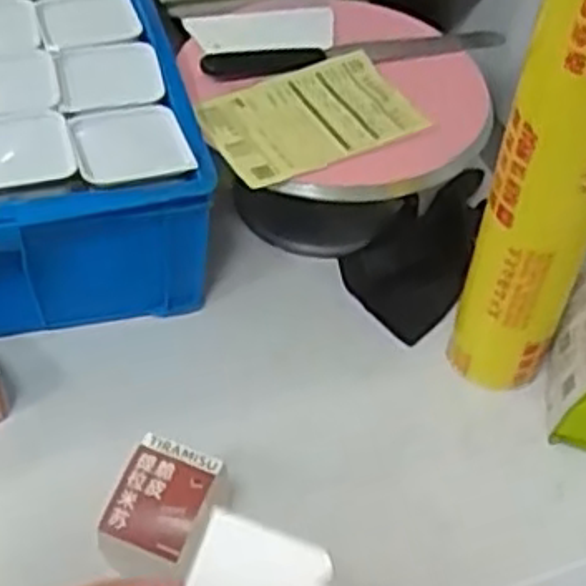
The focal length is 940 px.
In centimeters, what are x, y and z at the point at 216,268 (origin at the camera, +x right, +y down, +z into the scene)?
(-7.4, -2.3, 90.7)

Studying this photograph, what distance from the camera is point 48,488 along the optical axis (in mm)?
753

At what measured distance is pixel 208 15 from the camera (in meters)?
0.948

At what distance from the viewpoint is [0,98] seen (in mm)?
865

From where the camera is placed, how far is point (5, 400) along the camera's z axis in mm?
746

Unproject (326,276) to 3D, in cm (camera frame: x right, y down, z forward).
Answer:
(3.2, -1.5, 90.7)

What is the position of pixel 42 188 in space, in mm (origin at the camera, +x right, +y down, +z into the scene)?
(-193, -79, 728)

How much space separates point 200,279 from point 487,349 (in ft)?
0.849

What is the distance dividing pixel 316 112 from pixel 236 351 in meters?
0.224

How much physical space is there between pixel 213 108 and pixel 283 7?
7.09 inches

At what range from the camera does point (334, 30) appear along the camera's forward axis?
0.943 meters

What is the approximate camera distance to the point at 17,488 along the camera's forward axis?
748 millimetres

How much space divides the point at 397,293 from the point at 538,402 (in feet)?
0.547

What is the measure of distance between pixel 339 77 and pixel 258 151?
0.127 m

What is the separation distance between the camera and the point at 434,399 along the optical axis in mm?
820

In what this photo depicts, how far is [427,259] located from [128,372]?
298 millimetres

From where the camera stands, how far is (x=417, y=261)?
89.6cm

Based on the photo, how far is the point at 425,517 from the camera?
2.404 ft
